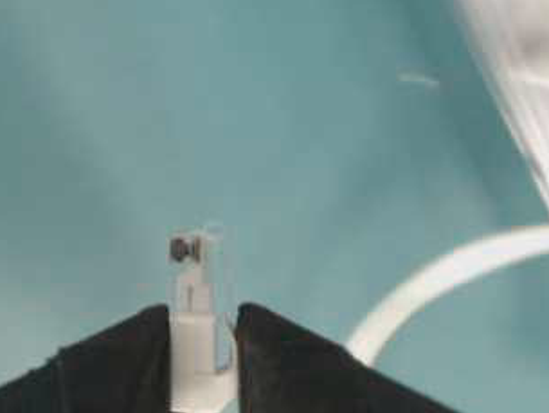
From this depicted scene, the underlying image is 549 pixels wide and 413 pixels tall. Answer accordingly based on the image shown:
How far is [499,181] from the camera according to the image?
233mm

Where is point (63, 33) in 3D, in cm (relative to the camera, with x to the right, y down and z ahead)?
(-4.1, -3.4, 23.0)

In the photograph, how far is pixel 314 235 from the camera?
0.779ft

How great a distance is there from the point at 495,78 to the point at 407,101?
0.67 inches

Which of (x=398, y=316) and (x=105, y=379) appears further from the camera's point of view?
(x=398, y=316)

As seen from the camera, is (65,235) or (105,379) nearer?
(105,379)

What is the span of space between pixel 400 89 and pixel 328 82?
0.046ft

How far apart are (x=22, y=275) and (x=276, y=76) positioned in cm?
6.7

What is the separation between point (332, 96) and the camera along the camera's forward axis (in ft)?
0.76

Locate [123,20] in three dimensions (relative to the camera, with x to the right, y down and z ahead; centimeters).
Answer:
(-2.9, -3.6, 22.9)

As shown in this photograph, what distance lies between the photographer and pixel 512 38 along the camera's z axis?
0.645 feet

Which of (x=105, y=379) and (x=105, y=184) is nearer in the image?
(x=105, y=379)

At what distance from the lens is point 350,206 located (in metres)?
0.24

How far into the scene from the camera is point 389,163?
0.23 metres

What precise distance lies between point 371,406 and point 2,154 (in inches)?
5.96

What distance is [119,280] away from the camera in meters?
0.24

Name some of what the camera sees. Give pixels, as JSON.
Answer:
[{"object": "white cable", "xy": [458, 271]}]

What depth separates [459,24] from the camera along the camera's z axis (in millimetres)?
226
